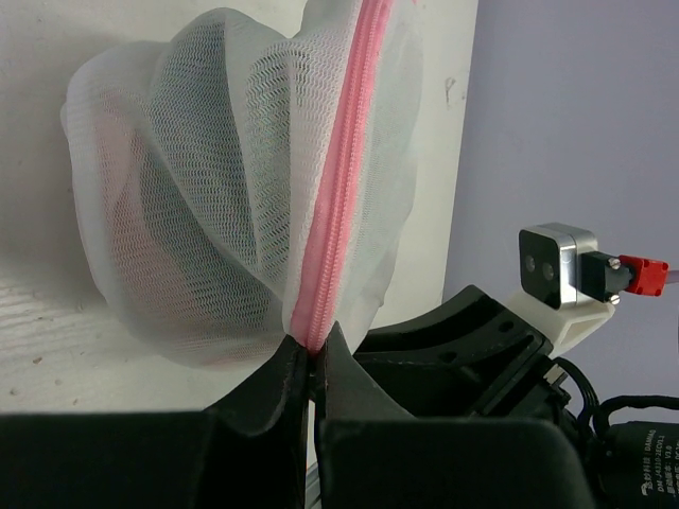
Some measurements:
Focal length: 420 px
### Say the depth of the point at <111, 86>. Tell me briefly.
Maybe 5.7 in.

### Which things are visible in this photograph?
Mesh bag with pink zipper, black gripper, robotic arm, small camera, cables, pale tabletop

### Which sits in front relative to the camera, the point at <44, 333> or the pink zipper at pixel <342, 180>? Tell me briefly.
That's the pink zipper at pixel <342, 180>.

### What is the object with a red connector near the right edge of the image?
It appears to be a small silver and black camera with a cable attached.

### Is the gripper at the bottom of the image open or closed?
Closed on an item

### Looking at this photo, what's the depth of the laundry bag at pixel <212, 191>? Tell me briefly.
5.3 in.

